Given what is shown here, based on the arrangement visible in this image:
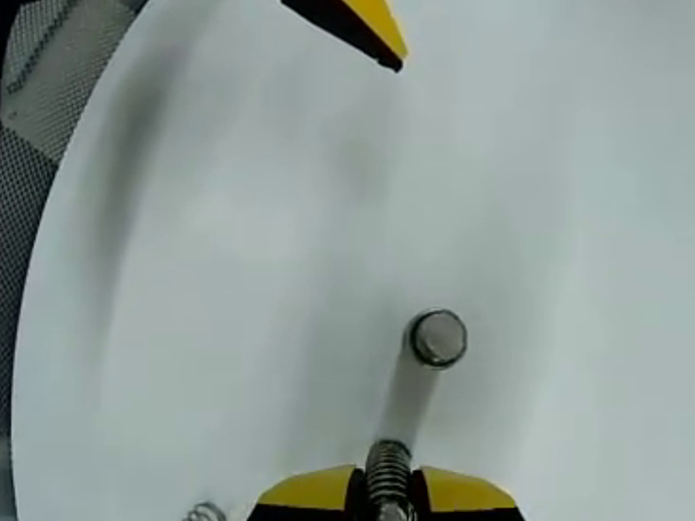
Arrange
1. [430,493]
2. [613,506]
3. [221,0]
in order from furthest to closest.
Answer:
[221,0], [613,506], [430,493]

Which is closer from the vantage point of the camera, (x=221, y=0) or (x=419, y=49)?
(x=419, y=49)

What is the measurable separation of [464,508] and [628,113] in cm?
19.2

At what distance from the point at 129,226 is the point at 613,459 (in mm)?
246

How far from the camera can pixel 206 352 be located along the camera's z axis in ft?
0.514

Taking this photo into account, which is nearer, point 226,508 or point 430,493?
point 430,493

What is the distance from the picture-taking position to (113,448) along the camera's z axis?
0.505ft

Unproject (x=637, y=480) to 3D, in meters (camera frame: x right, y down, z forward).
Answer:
(0.127, 0.095, 0.121)

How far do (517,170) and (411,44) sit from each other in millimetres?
82

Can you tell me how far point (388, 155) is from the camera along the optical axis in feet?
0.536

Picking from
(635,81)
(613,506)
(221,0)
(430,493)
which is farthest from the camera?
(221,0)

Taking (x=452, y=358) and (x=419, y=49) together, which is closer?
(x=452, y=358)

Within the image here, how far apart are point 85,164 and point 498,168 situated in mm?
215

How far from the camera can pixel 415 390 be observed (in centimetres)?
14.3

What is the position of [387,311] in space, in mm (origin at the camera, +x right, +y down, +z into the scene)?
(15, 19, 151)

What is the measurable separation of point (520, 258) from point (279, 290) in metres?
0.097

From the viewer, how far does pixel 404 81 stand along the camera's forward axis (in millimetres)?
170

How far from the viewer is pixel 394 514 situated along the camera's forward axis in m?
0.090

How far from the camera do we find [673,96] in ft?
0.504

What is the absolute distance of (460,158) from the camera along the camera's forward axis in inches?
6.27

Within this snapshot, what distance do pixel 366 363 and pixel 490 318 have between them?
0.051 meters

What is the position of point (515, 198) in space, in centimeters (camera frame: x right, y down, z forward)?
(6.8, -2.7, 15.3)

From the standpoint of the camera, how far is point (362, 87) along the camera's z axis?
0.172 meters
